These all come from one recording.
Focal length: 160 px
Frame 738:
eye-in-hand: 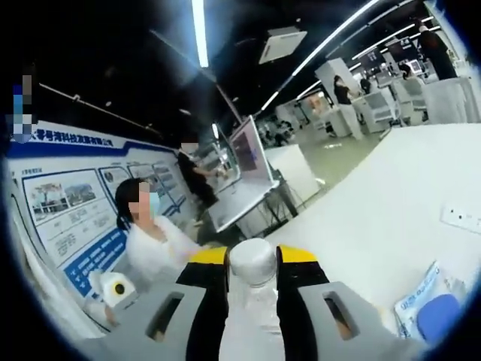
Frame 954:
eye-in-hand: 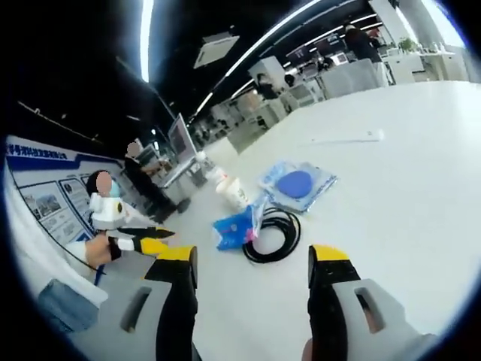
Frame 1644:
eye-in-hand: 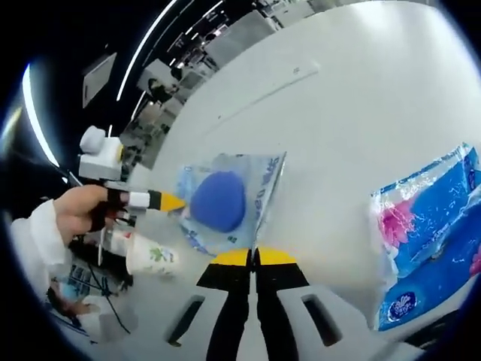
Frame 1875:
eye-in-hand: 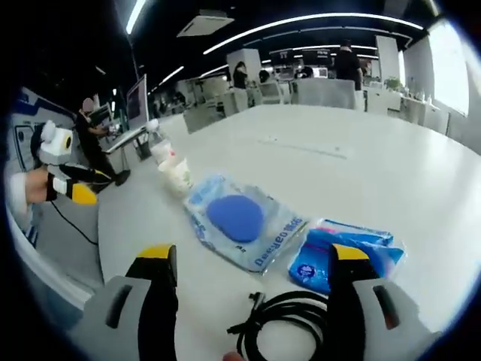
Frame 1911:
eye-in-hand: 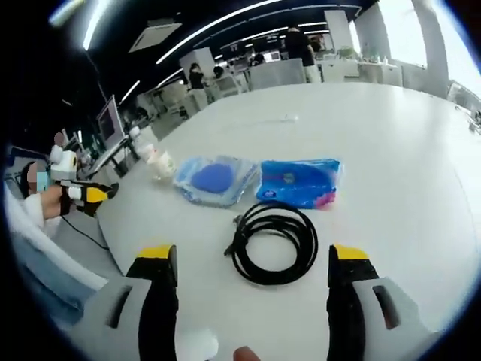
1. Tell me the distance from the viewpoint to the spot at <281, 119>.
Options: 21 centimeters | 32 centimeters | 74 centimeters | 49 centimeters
49 centimeters
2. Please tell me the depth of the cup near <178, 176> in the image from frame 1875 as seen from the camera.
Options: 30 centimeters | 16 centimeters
30 centimeters
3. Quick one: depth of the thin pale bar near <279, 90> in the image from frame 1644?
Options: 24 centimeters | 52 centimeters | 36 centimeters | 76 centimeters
24 centimeters
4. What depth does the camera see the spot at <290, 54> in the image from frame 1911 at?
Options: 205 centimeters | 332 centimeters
205 centimeters
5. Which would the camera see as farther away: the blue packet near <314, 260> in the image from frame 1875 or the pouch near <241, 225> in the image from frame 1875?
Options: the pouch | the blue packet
the pouch
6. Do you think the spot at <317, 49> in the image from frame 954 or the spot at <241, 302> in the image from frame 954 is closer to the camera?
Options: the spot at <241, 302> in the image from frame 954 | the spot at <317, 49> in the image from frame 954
the spot at <241, 302> in the image from frame 954
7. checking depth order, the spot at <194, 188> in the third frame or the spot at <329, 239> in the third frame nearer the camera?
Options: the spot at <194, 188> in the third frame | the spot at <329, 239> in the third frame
the spot at <329, 239> in the third frame
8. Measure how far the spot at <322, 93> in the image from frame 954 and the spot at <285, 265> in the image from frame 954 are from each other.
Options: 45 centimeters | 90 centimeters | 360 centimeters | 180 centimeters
360 centimeters
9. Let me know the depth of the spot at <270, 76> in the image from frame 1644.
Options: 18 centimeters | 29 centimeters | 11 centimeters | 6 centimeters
29 centimeters
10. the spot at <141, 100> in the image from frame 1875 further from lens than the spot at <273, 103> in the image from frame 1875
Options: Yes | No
No
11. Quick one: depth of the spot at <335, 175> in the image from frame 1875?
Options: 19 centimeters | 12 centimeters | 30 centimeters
30 centimeters
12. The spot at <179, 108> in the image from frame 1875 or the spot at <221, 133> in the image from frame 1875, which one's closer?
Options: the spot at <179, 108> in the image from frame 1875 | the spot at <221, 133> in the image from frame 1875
the spot at <221, 133> in the image from frame 1875
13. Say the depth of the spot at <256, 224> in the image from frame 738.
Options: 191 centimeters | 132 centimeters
191 centimeters
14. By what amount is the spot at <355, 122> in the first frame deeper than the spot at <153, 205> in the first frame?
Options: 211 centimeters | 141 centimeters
211 centimeters
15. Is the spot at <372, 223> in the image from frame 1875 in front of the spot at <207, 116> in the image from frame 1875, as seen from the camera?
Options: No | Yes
Yes
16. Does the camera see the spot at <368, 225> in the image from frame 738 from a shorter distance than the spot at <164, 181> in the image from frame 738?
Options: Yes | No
Yes
